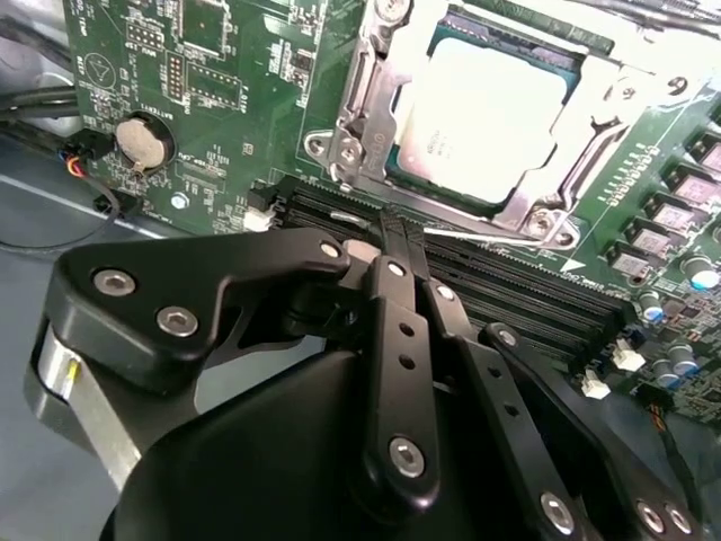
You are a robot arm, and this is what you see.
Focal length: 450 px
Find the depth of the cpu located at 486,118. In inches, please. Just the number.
5.2
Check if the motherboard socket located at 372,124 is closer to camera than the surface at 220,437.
No
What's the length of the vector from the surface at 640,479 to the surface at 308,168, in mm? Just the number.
134
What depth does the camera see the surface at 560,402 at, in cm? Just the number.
10.0
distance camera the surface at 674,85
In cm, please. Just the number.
12.2
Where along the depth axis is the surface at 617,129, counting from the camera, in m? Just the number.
0.129
